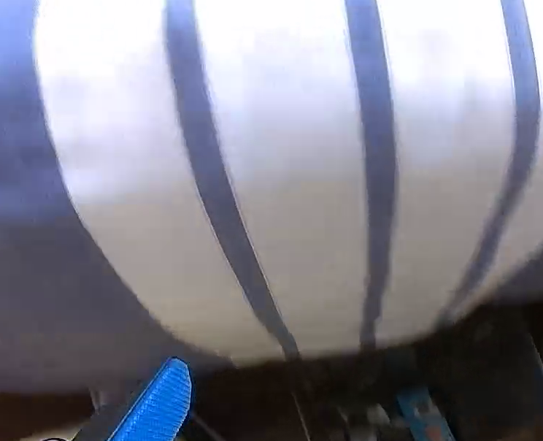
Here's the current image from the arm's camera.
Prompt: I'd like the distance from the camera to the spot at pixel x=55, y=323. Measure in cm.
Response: approximately 17.6 centimetres

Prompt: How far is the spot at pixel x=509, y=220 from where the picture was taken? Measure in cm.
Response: approximately 16.8 centimetres

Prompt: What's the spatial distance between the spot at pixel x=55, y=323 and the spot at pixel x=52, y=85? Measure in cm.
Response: approximately 10.3 centimetres

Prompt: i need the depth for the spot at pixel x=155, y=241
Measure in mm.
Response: approximately 150 millimetres

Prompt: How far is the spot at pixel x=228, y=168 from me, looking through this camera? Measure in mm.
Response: approximately 134 millimetres

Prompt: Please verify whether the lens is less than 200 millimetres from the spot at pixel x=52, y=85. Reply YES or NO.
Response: YES

